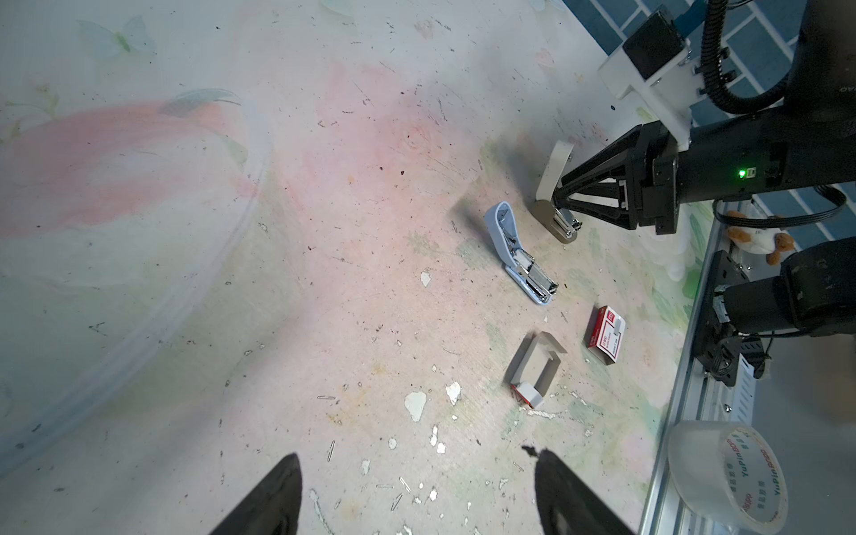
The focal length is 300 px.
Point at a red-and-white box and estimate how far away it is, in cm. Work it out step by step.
Position in the image: (607, 335)
Endpoints: (601, 356), (614, 310)
Size in the image = √((614 - 601)² + (356 - 310)²) = 48 px
True size ≈ 5.3 cm
Distance from the camera = focal length × true size / size in the image = 300 × 5.3 / 48 = 33.1 cm
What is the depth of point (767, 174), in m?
0.213
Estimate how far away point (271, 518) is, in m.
0.072
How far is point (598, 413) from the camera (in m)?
0.307
